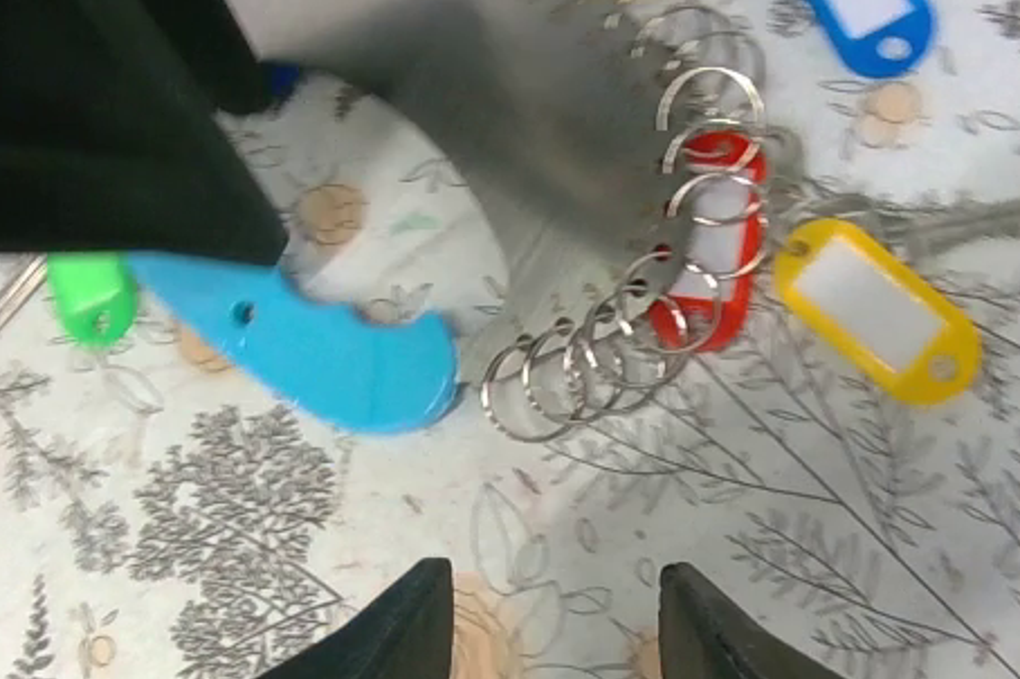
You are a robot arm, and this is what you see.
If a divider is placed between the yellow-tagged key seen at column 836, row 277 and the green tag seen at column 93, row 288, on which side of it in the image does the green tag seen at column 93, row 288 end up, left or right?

left

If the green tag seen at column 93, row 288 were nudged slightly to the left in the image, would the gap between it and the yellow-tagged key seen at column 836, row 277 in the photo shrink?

no

